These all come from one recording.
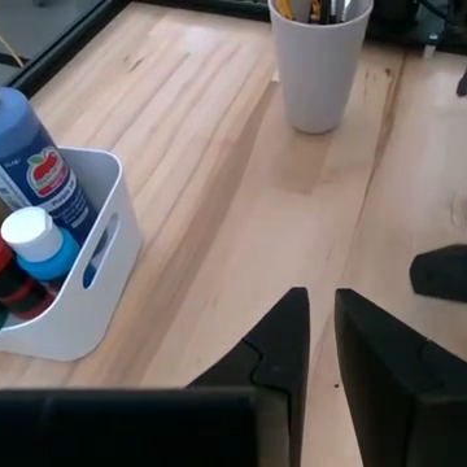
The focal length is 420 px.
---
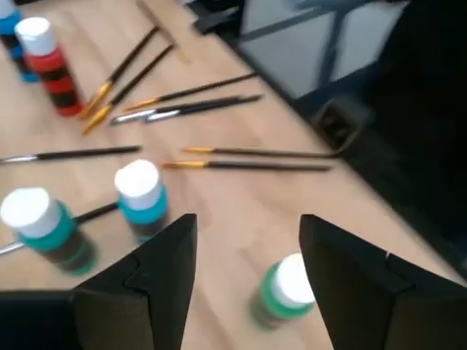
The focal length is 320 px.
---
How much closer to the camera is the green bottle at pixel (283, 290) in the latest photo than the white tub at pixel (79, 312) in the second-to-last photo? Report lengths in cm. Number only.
9.7
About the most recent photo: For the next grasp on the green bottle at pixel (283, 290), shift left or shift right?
right
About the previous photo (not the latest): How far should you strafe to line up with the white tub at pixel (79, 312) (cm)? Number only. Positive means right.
-14.2
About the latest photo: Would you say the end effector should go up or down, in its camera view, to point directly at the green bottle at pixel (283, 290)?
down
